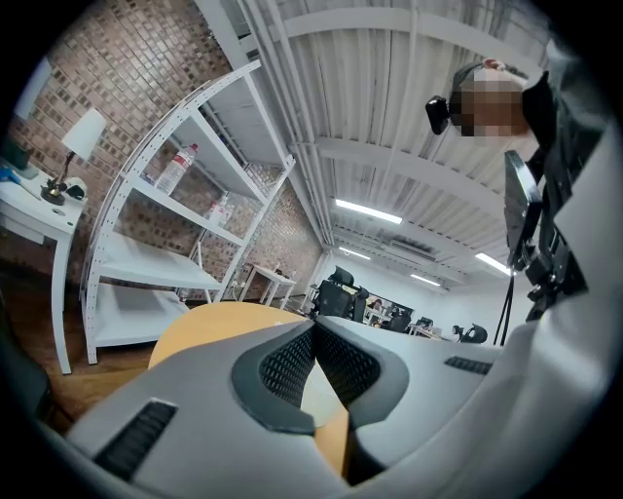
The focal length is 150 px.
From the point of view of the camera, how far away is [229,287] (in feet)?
6.313

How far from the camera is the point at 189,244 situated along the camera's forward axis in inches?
47.07

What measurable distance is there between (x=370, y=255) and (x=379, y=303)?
4.817 feet

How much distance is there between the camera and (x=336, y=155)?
180.4 centimetres

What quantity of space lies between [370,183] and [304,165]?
120.8 cm

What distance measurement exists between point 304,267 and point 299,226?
170.2cm

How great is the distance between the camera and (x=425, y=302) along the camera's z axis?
149.11 inches

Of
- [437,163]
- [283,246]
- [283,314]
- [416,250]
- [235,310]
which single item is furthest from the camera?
[416,250]

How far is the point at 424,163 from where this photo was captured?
144.2 cm

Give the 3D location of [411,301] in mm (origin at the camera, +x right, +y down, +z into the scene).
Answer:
(3016, 1598, 3915)

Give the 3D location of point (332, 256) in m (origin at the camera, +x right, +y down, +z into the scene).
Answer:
(0.622, 0.226, 4.788)

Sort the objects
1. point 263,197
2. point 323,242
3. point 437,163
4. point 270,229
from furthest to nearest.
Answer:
point 323,242, point 270,229, point 437,163, point 263,197

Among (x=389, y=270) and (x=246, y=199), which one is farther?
(x=389, y=270)

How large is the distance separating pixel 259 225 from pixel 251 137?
4.143ft

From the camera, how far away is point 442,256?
322.5 centimetres

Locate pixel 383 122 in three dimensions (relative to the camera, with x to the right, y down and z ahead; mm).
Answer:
(817, -1504, 1309)

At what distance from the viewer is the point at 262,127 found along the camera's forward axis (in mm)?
861

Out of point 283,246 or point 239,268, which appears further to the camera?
point 283,246

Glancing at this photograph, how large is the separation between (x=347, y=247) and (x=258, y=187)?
3468mm

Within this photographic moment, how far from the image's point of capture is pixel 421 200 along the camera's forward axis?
2141 mm

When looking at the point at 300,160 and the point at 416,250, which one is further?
the point at 416,250

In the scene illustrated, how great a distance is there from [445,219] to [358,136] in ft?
7.149

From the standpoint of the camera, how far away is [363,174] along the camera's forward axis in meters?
2.281
